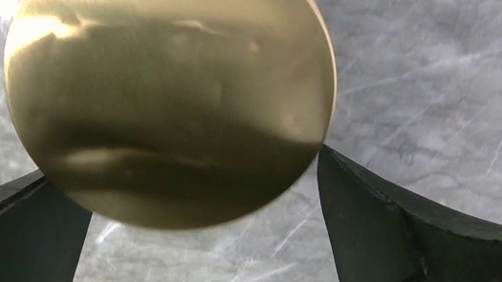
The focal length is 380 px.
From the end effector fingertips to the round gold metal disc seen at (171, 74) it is 6.6 cm.
